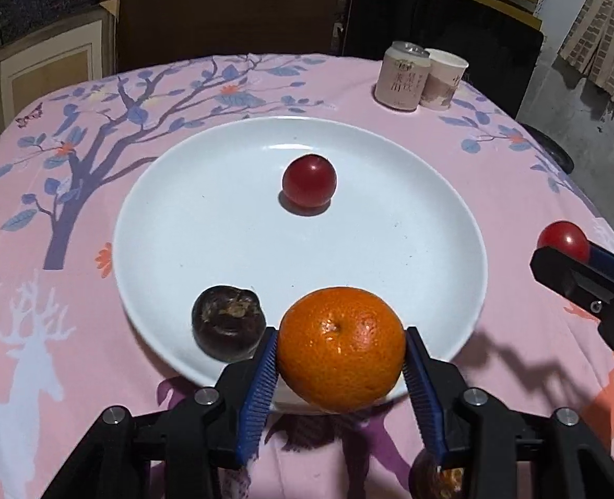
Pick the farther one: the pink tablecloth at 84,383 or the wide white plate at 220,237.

The wide white plate.

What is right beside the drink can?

a paper cup

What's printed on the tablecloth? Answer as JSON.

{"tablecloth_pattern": ["trees with leaves", "deer", "flowers"]}

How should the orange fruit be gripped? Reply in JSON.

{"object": "orange fruit", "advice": "grip gently on opposite sides, without squeezing hard enough to bruise it"}

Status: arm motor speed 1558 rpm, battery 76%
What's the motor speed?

1558 rpm

